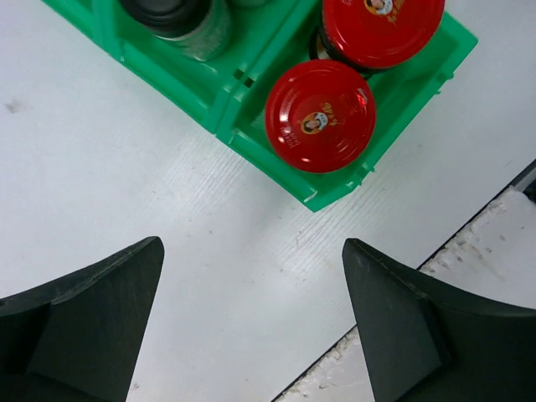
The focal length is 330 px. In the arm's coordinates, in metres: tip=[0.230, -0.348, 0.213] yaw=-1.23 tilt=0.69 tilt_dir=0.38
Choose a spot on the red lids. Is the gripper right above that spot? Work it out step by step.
Red lids: pixel (320, 115)
Where the gripper would land: (266, 185)
Gap right in the picture ~ 0.036 m
Gap up in the picture ~ 0.060 m
Picture right, in the arm's axes = (cos(yaw), sin(yaw)) = (cos(-1.23), sin(-1.23)) = (0.334, -0.942)
Picture up, in the arm's axes = (-sin(yaw), cos(yaw)) = (0.942, 0.334)
Move = gap right * picture right + gap up * picture up = 0.036 * (0.334, -0.942) + 0.060 * (0.942, 0.334) = (0.069, -0.014) m
New position = tip + move = (0.230, -0.348) + (0.069, -0.014) = (0.299, -0.362) m
Length of the move = sqrt(0.069**2 + (-0.014)**2) = 0.070 m
Lined up (within 0.02 m)? 0.070 >= 0.02, so no
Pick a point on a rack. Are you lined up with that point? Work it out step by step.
Rack: pixel (209, 92)
Where the gripper would land: (266, 185)
Gap right in the picture ~ -0.055 m
Gap up in the picture ~ 0.093 m
Picture right, in the arm's axes = (cos(yaw), sin(yaw)) = (cos(-1.23), sin(-1.23)) = (0.334, -0.942)
Picture up, in the arm's axes = (-sin(yaw), cos(yaw)) = (0.942, 0.334)
Move = gap right * picture right + gap up * picture up = -0.055 * (0.334, -0.942) + 0.093 * (0.942, 0.334) = (0.069, 0.083) m
New position = tip + move = (0.230, -0.348) + (0.069, 0.083) = (0.299, -0.265) m
Length of the move = sqrt(0.069**2 + 0.083**2) = 0.108 m
Lined up (within 0.02 m)? 0.108 >= 0.02, so no
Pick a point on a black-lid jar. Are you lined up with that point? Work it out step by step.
Black-lid jar: pixel (176, 17)
Where the gripper would land: (266, 185)
Gap right in the picture ~ -0.055 m
Gap up in the picture ~ 0.124 m
Picture right, in the arm's axes = (cos(yaw), sin(yaw)) = (cos(-1.23), sin(-1.23)) = (0.334, -0.942)
Picture up, in the arm's axes = (-sin(yaw), cos(yaw)) = (0.942, 0.334)
Move = gap right * picture right + gap up * picture up = -0.055 * (0.334, -0.942) + 0.124 * (0.942, 0.334) = (0.098, 0.093) m
New position = tip + move = (0.230, -0.348) + (0.098, 0.093) = (0.328, -0.255) m
Length of the move = sqrt(0.098**2 + 0.093**2) = 0.135 m
Lined up (within 0.02 m)? 0.135 >= 0.02, so no
